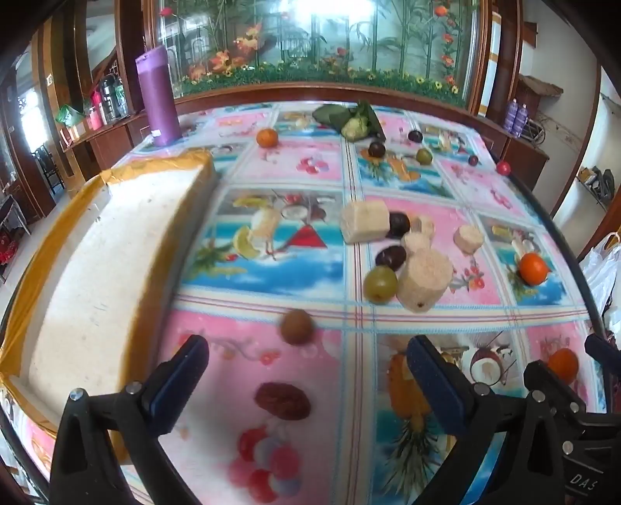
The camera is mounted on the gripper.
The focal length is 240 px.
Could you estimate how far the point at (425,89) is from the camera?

Its depth is about 88 centimetres.

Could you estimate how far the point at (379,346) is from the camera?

Its depth is about 14 centimetres.

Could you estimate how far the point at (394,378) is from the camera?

Its depth is about 12 centimetres.

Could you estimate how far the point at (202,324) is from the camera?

Its depth is about 15 centimetres.

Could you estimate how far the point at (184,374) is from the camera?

Its depth is about 8 centimetres.

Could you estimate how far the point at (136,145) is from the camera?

Its depth is about 102 centimetres.

